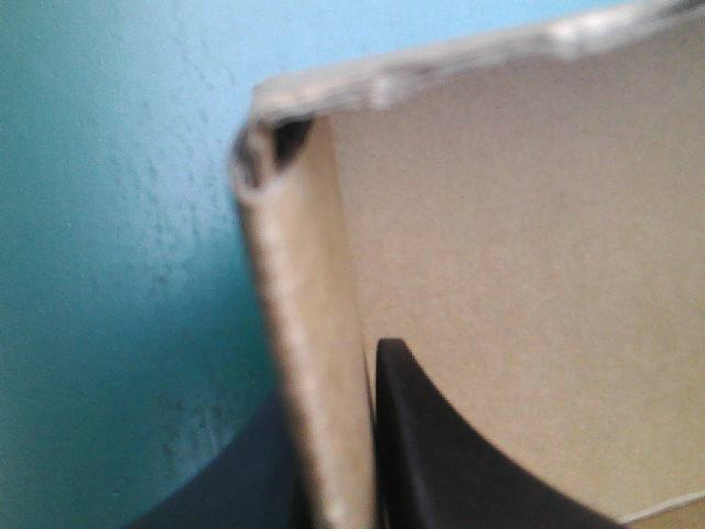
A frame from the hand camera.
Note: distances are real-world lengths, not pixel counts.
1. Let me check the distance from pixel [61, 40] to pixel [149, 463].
My estimate is 20.9 centimeters.
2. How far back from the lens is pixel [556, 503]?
I'd estimate 6.1 centimeters.
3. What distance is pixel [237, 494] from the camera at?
Somewhere near 6.6 centimeters.
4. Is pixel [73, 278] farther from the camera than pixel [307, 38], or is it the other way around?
That would be pixel [307, 38].
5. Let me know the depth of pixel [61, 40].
I'd say 27.0 centimeters.
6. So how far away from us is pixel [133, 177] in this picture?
Approximately 27.2 centimeters.
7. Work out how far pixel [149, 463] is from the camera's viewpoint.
Pixel [149, 463] sits about 25.7 centimeters away.
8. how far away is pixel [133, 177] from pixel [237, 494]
roughly 23.5 centimeters
